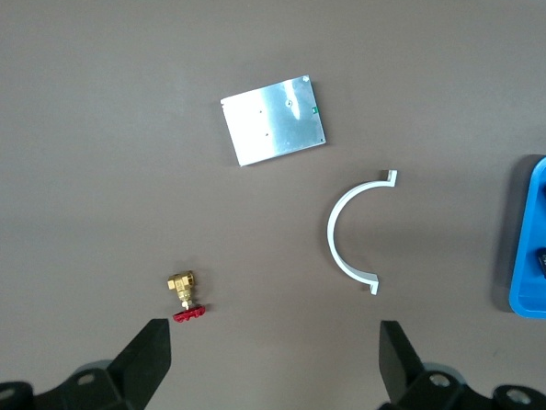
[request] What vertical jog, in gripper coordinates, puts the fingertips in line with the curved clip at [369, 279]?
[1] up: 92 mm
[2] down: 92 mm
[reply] [2] down: 92 mm
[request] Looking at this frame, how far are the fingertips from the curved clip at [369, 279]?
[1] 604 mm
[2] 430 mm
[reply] [2] 430 mm
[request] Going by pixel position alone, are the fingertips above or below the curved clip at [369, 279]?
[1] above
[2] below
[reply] [2] below
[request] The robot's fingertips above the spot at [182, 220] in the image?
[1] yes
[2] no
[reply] [2] no
